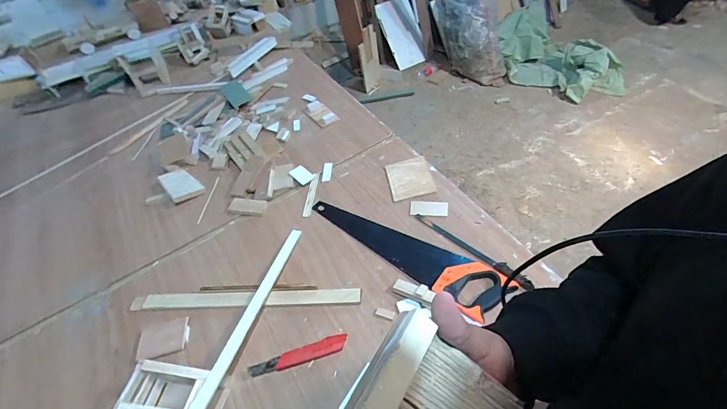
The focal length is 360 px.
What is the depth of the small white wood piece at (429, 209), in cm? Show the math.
Opposite edges: (409, 208), (448, 209)
Physical span parallel to the image plane ≈ 9.9 cm
Span in pixels = √((448 − 409)² + (209 − 208)²) = 39 px
Distance = focal length × physical span / span in pixels = 360 × 9.9 / 39 = 91.4 cm
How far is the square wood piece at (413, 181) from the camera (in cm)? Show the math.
Opposite edges: (388, 184), (431, 173)
Physical span parallel to the image plane ≈ 12.2 cm
Span in pixels = √((431 − 388)² + (184 − 173)²) = 44 px
Distance = focal length × physical span / span in pixels = 360 × 12.2 / 44 = 99.8 cm
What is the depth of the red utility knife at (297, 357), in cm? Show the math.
Opposite edges: (249, 374), (346, 339)
Physical span parallel to the image plane ≈ 19.7 cm
Span in pixels = √((346 − 249)² + (374 − 339)²) = 103 px
Distance = focal length × physical span / span in pixels = 360 × 19.7 / 103 = 68.9 cm
